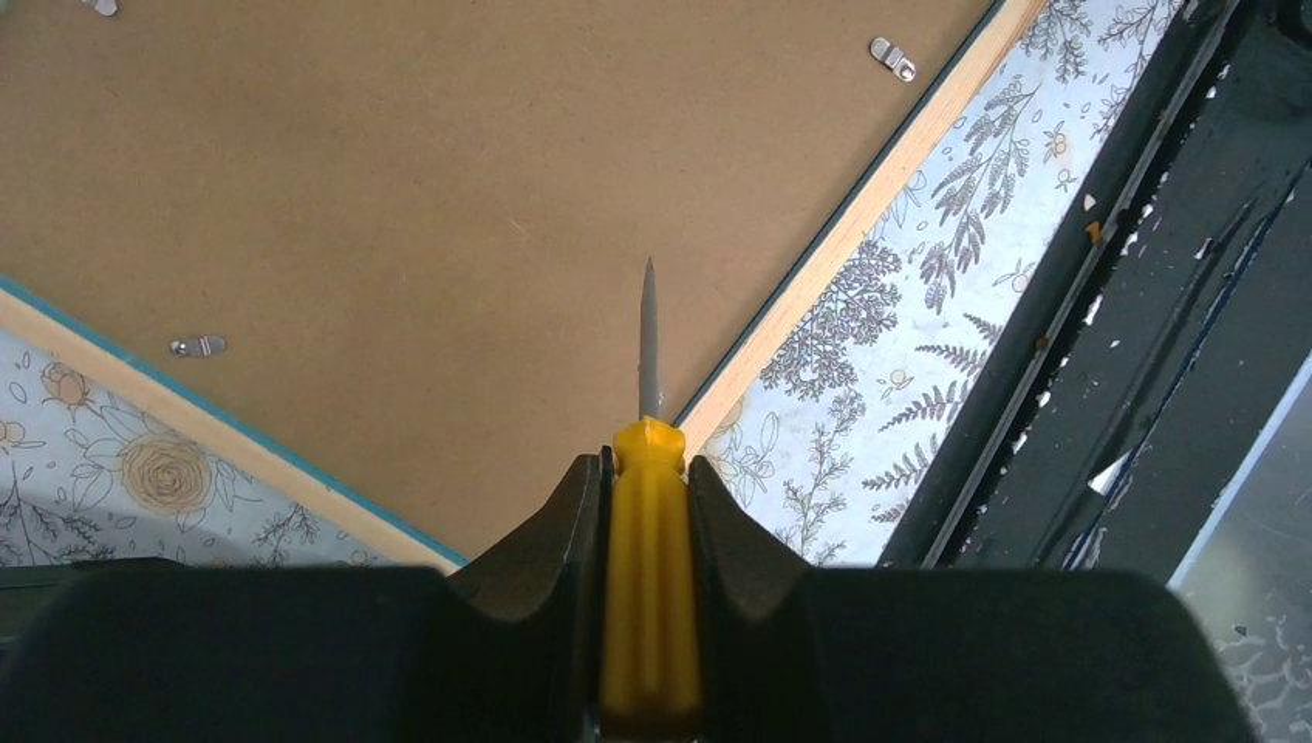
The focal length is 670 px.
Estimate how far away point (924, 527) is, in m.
0.34
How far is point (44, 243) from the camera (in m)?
0.27
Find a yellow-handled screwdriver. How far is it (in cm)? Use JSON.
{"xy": [649, 689], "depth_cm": 8.3}
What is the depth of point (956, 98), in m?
0.28
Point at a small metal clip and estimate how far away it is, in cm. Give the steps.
Location: (885, 53)
Endpoints: (873, 41), (915, 76)
Size in pixels = √((915 - 873)² + (76 - 41)²) = 55 px
True size ≈ 2.4 cm
Depth = focal length · true size / size in pixels = 670 · 2.4 / 55 = 29.2 cm
